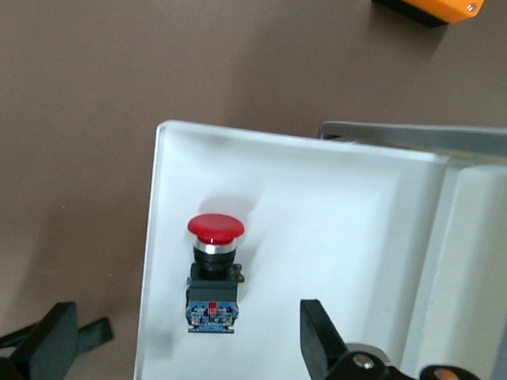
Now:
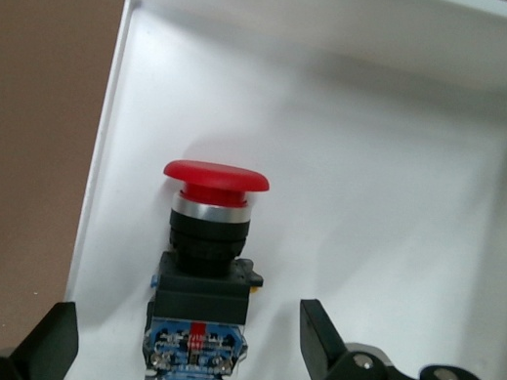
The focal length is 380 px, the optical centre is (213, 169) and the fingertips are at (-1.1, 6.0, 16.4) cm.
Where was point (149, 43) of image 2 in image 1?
[173, 148]
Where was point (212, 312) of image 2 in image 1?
[219, 297]
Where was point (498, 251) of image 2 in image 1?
[394, 242]
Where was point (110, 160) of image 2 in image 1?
[158, 217]
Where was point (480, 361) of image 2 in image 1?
[384, 310]
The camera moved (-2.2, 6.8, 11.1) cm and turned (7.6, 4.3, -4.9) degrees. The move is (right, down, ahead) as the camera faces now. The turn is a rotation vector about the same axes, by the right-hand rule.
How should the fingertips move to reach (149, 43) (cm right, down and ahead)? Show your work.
Match in image 1: (173, 148)
Lens distortion: small
Corrected for the turn = (173, 148) rotated by (-7.6, -4.3, 4.9) degrees = (144, 194)
Disparity in y = 194 − 43 = 151 px
Pixels from centre = 194 − 169 = 25 px
Depth = (focal length × move down − pixels from centre × move ahead) / disparity = (380 × 6.8 − 25 × 11.1) / 151 = (2584 − 277.5) / 151 = 2306.5 / 151 = 15.3 cm
Right of the camera = (x − centre x) × depth / focal length = (149 − 213) × 15.3 / 380 = -2.6 cm
Down from the camera = (y − centre y) × depth / focal length = (43 − 169) × 15.3 / 380 = -5.1 cm
Offset = (right, down, depth) − fingertips = (-2.6, -5.1, 15.3) − (-1.1, 6.0, 16.4) = (-1.5, -11.1, -1.1) cm
Would closing now pinch that exact spot? no
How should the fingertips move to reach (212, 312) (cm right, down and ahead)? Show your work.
Match in image 1: (219, 297)
Lens distortion: small
Corrected for the turn = (219, 297) rotated by (-7.6, -4.3, 4.9) degrees = (176, 355)
Disparity in y = 355 − 312 = 43 px
Pixels from centre = 355 − 169 = 186 px
Depth = (focal length × move down − pixels from centre × move ahead) / disparity = (380 × 6.8 − 186 × 11.1) / 43 = (2584 − 2064.6) / 43 = 519.4 / 43 = 12.1 cm
Right of the camera = (x − centre x) × depth / focal length = (212 − 213) × 12.1 / 380 = 0.0 cm
Down from the camera = (y − centre y) × depth / focal length = (312 − 169) × 12.1 / 380 = 4.6 cm
Offset = (right, down, depth) − fingertips = (0.0, 4.6, 12.1) − (-1.1, 6.0, 16.4) = (1.1, -1.4, -4.3) cm
Would closing now pinch that exact spot? no
